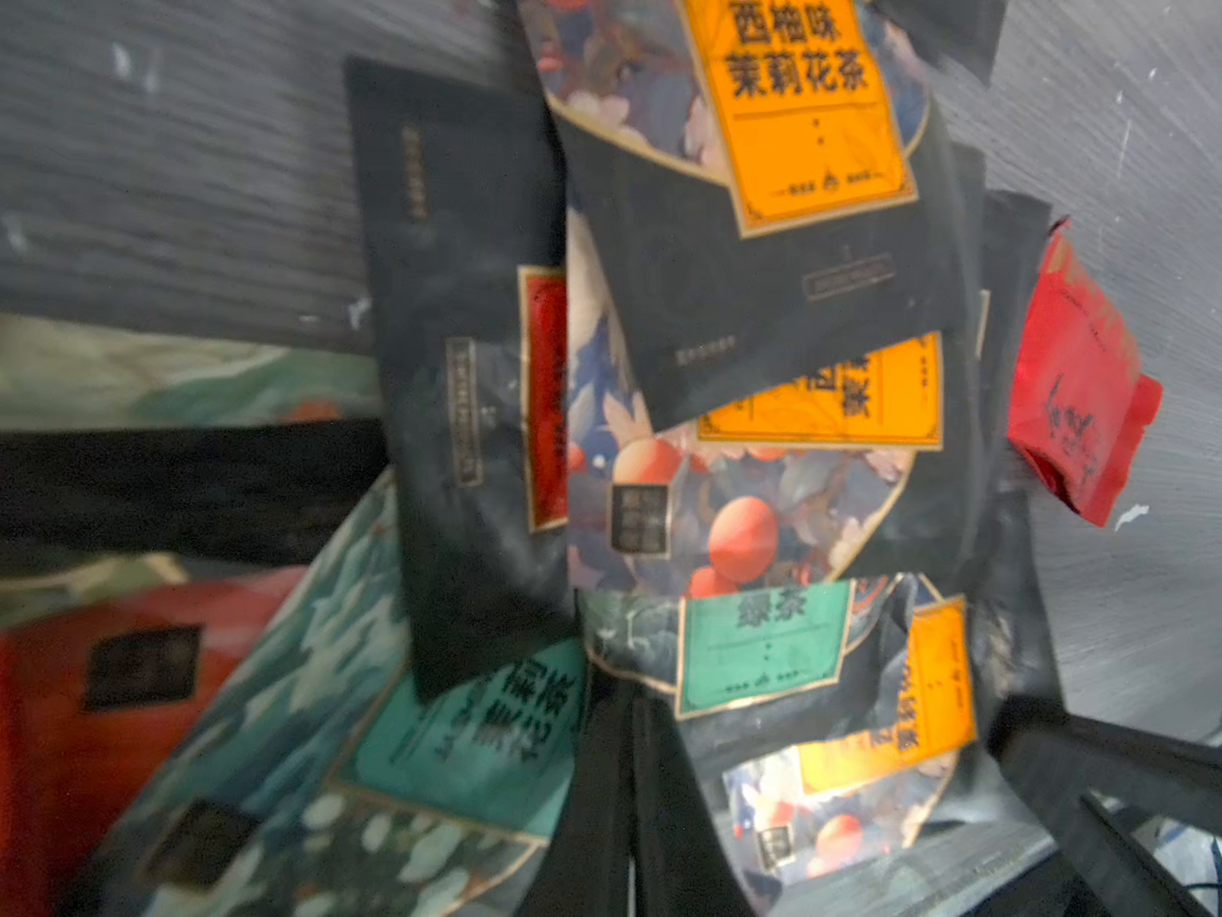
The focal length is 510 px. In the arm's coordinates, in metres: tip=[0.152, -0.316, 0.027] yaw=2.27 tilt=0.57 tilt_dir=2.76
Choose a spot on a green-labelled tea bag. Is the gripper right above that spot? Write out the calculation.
Green-labelled tea bag: pixel (761, 643)
Where the gripper would land: (584, 690)
Error right in the image ~ 0.024 m
Error up in the image ~ 0.016 m
Image right, in the arm's axes = (cos(yaw), sin(yaw)) = (cos(2.27), sin(2.27)) = (-0.644, 0.765)
Image up, in the arm's axes = (-sin(yaw), cos(yaw)) = (-0.765, -0.644)
Move = error right * image right + error up * image up = 0.024 * (-0.644, 0.765) + 0.016 * (-0.765, -0.644) = (-0.028, 0.008) m
Target = tip + move = (0.152, -0.316) + (-0.028, 0.008) = (0.124, -0.308) m
Length of the move = sqrt((-0.028)**2 + 0.008**2) = 0.029 m
Lined up (within 0.02 m)? 0.029 >= 0.02, so no
